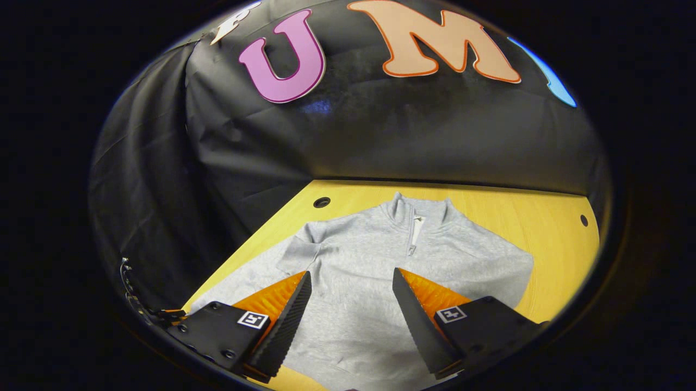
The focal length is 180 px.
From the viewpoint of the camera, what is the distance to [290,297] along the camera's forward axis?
0.310 feet

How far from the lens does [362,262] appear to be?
300 mm

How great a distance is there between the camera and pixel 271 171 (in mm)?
605

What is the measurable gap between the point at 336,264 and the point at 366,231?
11.0 centimetres

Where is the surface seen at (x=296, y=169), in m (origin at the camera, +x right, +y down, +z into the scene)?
(-0.191, -0.125, 0.610)

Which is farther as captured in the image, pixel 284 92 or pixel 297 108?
pixel 297 108

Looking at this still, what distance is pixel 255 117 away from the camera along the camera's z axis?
448 mm

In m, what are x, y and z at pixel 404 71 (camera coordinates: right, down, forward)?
(0.121, -0.314, 0.264)

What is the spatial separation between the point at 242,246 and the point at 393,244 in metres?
0.411

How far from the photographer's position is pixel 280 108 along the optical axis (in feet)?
1.384

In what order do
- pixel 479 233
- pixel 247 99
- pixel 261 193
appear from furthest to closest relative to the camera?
1. pixel 261 193
2. pixel 247 99
3. pixel 479 233

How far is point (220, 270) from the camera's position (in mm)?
336

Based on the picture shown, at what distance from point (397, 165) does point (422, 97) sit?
8.93 inches

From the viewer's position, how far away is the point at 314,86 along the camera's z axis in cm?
34.2

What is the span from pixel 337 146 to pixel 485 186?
46.7 centimetres

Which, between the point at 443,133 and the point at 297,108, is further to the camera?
the point at 297,108

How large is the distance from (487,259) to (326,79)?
21.54 inches

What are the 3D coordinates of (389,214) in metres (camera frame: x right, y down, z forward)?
(0.091, 0.038, 0.384)

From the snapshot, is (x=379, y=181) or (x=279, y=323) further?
(x=379, y=181)

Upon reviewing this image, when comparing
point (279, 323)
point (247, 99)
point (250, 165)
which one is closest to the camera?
point (279, 323)

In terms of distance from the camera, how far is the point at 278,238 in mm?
436

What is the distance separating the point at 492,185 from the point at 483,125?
0.676 ft

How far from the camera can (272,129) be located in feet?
1.589
